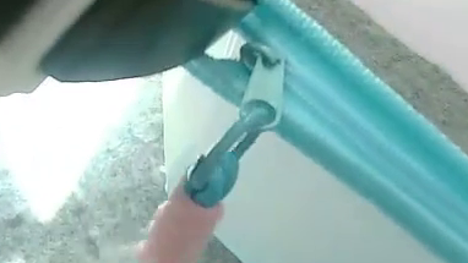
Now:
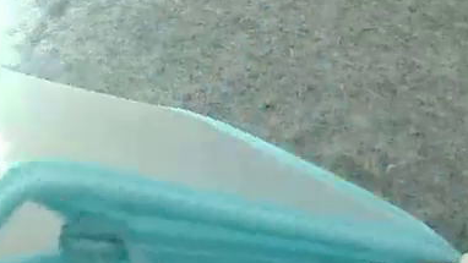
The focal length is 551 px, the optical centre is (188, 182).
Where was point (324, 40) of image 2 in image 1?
hidden
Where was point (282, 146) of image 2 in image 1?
out of view
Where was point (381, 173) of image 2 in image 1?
out of view
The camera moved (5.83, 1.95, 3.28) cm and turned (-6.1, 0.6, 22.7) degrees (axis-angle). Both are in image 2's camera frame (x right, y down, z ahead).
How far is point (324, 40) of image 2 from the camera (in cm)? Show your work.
Match in image 1: hidden, so can't triangulate
Depth ~ 33.3 cm
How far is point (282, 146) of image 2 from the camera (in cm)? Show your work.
Match in image 1: out of view, so can't triangulate
Depth ~ 29.0 cm
